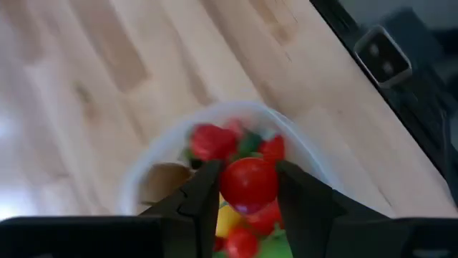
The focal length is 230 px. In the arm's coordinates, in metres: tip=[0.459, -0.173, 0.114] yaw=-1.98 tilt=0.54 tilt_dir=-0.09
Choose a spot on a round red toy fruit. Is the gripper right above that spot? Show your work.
Round red toy fruit: pixel (248, 183)
Going straight down, the gripper lands at: (252, 171)
Error right in the picture ≈ 0.000 m
Error up in the picture ≈ -0.004 m
Picture right, in the arm's axes = (cos(yaw), sin(yaw)) = (cos(-1.98), sin(-1.98)) = (-0.398, -0.917)
Picture up, in the arm's axes = (-sin(yaw), cos(yaw)) = (0.917, -0.398)
Move = error right × picture right + error up × picture up = 0.000 × (-0.398, -0.917) + (-0.004) × (0.917, -0.398) = (-0.004, 0.002) m
Target = tip + move = (0.459, -0.173) + (-0.004, 0.002) = (0.455, -0.171) m
Distance to move = √((-0.004)² + 0.002²) = 0.004 m
Lined up (within 0.02 m)? 0.004 < 0.02, so yes
